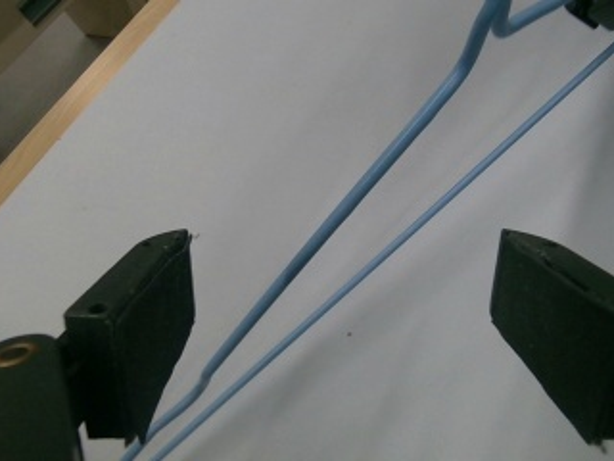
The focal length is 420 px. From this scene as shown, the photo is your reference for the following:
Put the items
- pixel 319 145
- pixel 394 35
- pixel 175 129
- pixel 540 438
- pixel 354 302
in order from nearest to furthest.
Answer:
pixel 540 438 < pixel 354 302 < pixel 319 145 < pixel 394 35 < pixel 175 129

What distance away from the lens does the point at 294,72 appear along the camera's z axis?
33.4cm

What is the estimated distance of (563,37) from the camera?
27.0 cm

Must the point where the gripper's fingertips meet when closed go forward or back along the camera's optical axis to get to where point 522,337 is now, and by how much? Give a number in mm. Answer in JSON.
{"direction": "back", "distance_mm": 24}

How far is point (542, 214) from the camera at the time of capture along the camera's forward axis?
0.218 metres

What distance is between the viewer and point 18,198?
0.361 m

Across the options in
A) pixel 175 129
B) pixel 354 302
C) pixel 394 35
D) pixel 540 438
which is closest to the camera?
pixel 540 438

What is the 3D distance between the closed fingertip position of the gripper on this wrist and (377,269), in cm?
12.1

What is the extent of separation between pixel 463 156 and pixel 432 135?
26 millimetres

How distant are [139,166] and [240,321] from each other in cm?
17.2

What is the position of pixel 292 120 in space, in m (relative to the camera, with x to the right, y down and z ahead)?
(-0.011, -0.081, 0.307)

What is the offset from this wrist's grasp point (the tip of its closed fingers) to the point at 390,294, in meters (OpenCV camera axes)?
(0.036, 0.026, 0.107)

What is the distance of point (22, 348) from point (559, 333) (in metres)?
0.093

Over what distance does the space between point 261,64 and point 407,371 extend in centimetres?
27.2

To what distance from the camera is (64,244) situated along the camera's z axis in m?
0.315

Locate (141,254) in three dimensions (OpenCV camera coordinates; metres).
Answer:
(-0.034, 0.005, 0.085)

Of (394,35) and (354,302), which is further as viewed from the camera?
(394,35)

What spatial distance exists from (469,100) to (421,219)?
92mm

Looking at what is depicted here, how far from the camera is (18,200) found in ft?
1.181

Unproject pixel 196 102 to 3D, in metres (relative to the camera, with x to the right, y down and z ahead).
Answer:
(-0.094, -0.109, 0.352)

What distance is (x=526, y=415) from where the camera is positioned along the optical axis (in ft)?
0.581

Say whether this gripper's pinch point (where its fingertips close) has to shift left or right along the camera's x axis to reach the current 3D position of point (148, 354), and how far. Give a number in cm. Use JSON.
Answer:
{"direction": "left", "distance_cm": 3.7}

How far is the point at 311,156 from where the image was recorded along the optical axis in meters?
0.284

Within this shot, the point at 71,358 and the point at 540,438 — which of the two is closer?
the point at 71,358

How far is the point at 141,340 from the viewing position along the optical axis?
0.073 meters

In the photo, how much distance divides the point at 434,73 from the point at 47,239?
1.042 feet

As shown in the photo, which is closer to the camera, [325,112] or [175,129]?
[325,112]
